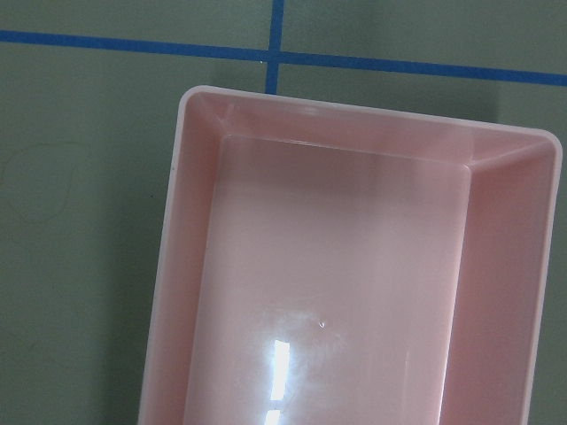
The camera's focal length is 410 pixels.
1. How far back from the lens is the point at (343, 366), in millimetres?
Approximately 361 millimetres.
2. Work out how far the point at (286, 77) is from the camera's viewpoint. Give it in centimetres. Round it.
Approximately 36 centimetres.
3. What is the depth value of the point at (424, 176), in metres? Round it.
Approximately 0.36 metres.
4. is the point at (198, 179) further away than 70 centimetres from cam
Nope.
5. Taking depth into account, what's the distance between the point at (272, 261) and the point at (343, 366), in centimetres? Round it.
Approximately 11 centimetres.
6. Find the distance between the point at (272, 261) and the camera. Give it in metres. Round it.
Approximately 0.36 metres.
